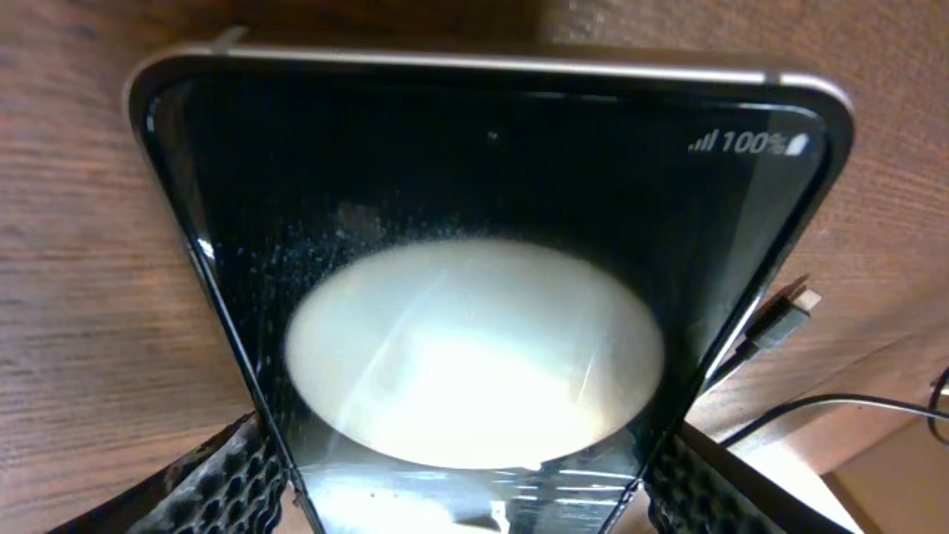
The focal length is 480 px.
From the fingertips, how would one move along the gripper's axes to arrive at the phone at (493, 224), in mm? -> 3 mm to the right / 50 mm up / 14 mm back.
